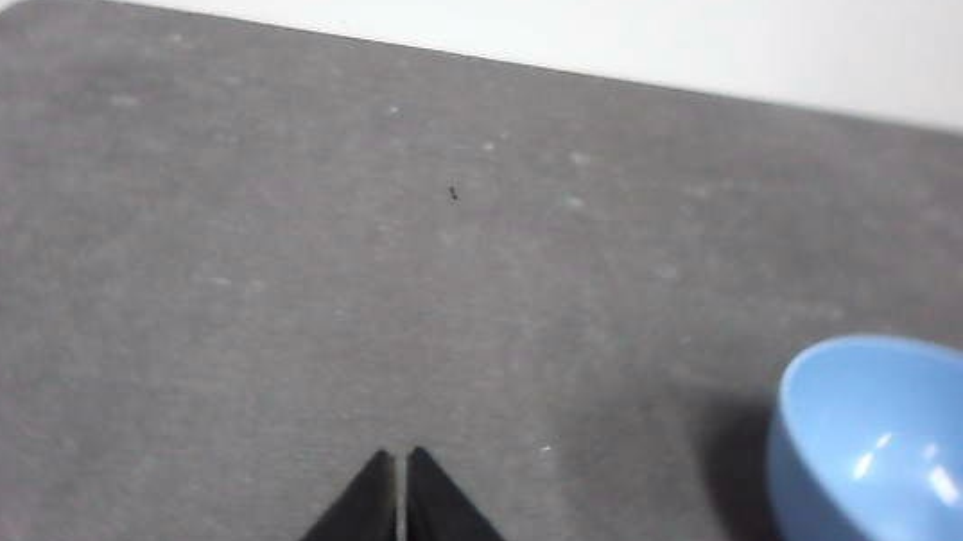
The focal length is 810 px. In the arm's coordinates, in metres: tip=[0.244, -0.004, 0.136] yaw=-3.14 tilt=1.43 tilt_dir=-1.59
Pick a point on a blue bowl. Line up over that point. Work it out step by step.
Blue bowl: at (874, 495)
Going straight down, the gripper lands: below the picture
Gap right in the picture ≈ 0.187 m
Gap up in the picture ≈ 0.129 m
Picture right, in the arm's axes = (cos(yaw), sin(yaw)) = (cos(-3.14), sin(-3.14)) = (-1.000, -0.002)
Picture up, in the arm's axes = (-sin(yaw), cos(yaw)) = (0.002, -1.000)
Move = gap right · picture right + gap up · picture up = 0.187 · (-1.000, -0.002) + 0.129 · (0.002, -1.000) = (-0.187, -0.129) m
Goal = tip + move = (0.244, -0.004) + (-0.187, -0.129) = (0.057, -0.133) m
Length of the move = √((-0.187)² + (-0.129)²) = 0.227 m
Lined up before the move (within 0.02 m)? 0.227 ≥ 0.02, so no
